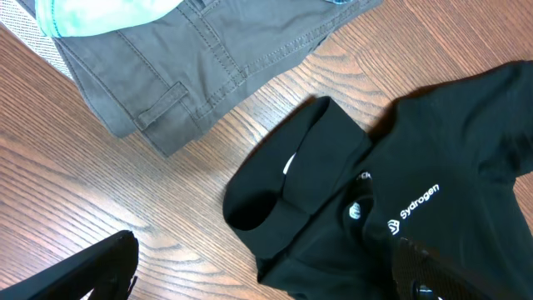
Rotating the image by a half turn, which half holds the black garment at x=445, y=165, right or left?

left

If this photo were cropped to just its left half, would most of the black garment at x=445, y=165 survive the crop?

no

